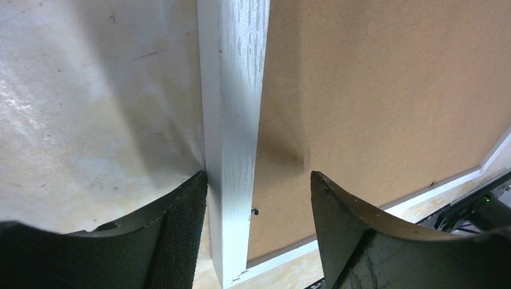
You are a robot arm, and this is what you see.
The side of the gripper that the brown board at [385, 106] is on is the right.
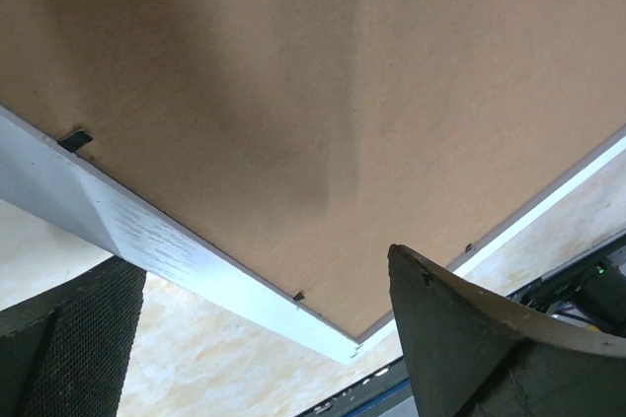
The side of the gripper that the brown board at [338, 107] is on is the right.
